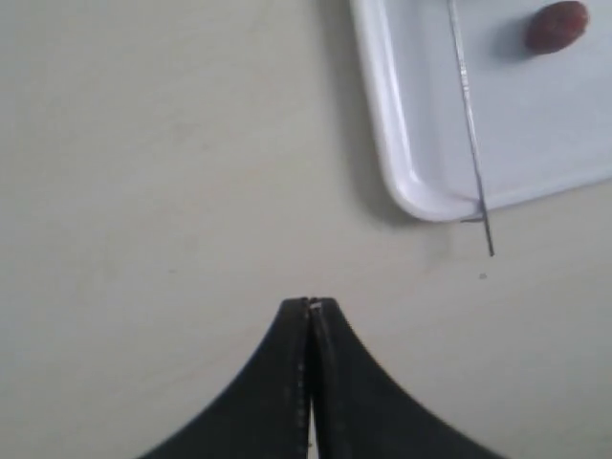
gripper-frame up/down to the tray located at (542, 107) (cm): up: 3
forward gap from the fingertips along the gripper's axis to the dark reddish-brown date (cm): 14
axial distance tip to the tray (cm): 15
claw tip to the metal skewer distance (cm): 19
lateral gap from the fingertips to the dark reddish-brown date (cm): right: 12
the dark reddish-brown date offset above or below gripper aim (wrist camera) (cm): up: 8
